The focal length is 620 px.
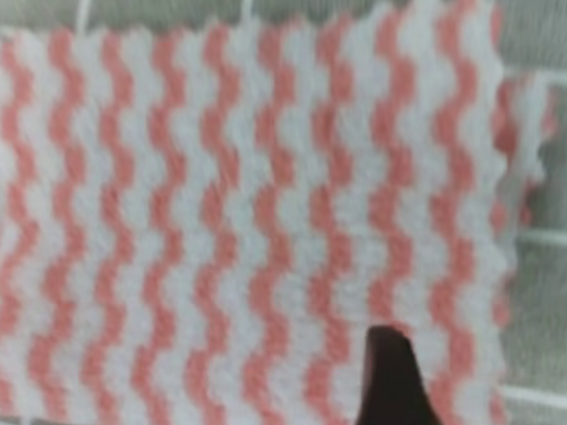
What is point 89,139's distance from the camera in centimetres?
20.3

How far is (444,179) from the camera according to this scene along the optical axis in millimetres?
180

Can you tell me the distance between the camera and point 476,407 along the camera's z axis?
17.2 cm

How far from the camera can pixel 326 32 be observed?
0.188 m

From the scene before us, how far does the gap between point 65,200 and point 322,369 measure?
10.0cm

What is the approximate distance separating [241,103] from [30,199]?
3.10 inches

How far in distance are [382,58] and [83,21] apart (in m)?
0.097

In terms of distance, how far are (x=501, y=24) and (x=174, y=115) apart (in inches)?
3.90

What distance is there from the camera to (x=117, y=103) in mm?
201

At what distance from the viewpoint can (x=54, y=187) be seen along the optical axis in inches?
8.06

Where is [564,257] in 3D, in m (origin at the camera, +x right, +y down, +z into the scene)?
(0.076, 0.012, 0.171)

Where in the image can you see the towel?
(203, 212)

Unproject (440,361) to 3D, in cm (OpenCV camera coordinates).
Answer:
(4.4, 4.2, 17.6)

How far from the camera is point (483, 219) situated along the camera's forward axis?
17.7 cm

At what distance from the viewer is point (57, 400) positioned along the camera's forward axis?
0.200 metres
